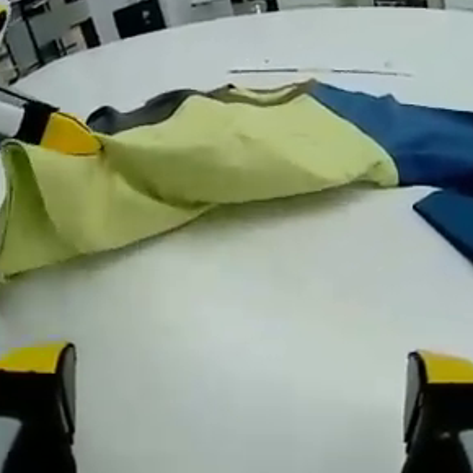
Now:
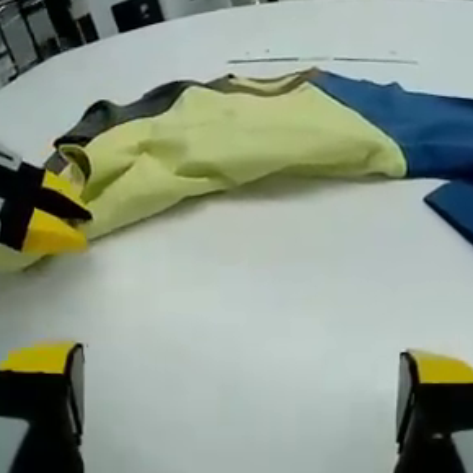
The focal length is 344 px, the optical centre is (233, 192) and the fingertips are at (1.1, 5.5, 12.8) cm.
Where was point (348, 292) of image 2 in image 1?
[340, 295]
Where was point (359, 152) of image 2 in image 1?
[353, 162]
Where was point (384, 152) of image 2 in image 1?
[376, 162]
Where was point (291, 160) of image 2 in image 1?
[287, 170]
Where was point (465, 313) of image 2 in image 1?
[451, 315]
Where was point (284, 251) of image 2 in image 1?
[280, 257]
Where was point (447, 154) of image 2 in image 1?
[437, 163]
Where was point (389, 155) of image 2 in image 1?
[381, 165]
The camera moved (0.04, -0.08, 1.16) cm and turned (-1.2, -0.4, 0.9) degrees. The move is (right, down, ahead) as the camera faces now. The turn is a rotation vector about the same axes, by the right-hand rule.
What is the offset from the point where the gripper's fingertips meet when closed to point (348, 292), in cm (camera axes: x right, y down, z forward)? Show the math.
Same point in image 1: (340, 295)
Lens distortion: too large to triangulate
Estimated depth ≈ 16.6 cm
Right of the camera ≈ 5.9 cm
Down from the camera ≈ 5.2 cm
From the fingertips = (right, down, depth) - fingertips = (5.9, 5.2, 16.6) - (1.1, 5.5, 12.8) = (4.8, -0.3, 3.8) cm
Would the fingertips close on that exact spot? no
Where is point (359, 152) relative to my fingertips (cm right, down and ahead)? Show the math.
Same point in image 1: (353, 162)
Lens distortion: small
With the camera's turn undone = (353, 162) rotated by (1.2, 0.4, -0.9) degrees = (355, 153)
Disparity in x = 355 - 359 = -4 px, too small to triangulate
Estimated depth ≈ 23.0 cm
Right of the camera ≈ 8.9 cm
Down from the camera ≈ -2.8 cm
From the fingertips = (right, down, depth) - fingertips = (8.9, -2.8, 23.0) - (1.1, 5.5, 12.8) = (7.8, -8.3, 10.2) cm
Would the fingertips close on that exact spot? no
